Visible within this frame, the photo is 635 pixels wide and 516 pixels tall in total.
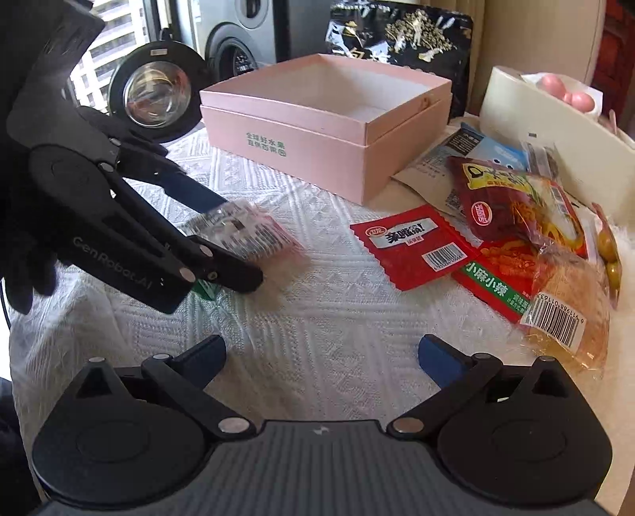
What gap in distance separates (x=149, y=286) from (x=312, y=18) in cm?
74.6

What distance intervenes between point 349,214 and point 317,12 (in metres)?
0.632

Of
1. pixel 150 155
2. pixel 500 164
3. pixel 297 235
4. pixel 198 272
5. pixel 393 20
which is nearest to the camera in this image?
pixel 198 272

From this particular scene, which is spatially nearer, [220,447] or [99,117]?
[220,447]

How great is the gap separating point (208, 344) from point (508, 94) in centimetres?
35.7

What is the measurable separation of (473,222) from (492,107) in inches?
7.98

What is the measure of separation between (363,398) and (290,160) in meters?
0.184

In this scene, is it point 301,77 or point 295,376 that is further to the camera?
point 301,77

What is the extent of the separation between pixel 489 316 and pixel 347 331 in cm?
8.6

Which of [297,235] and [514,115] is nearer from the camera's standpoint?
[297,235]

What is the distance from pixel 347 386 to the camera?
13.5 centimetres

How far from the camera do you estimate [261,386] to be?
0.135 meters

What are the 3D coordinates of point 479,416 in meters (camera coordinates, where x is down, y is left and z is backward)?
(0.034, -0.036, -0.054)

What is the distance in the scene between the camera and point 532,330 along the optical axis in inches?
4.56

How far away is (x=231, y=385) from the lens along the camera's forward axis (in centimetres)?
13.5

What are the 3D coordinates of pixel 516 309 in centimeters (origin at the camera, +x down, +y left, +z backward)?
(2.6, -12.2, -15.3)

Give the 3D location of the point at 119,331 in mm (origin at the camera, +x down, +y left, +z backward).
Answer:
(39, 124, -150)

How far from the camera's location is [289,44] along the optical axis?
0.654m

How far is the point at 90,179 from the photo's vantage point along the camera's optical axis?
9.2 centimetres

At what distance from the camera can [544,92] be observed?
0.199m

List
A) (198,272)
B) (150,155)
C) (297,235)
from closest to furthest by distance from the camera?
(198,272) → (150,155) → (297,235)

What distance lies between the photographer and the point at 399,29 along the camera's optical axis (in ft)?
0.965

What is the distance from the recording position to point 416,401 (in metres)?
0.128
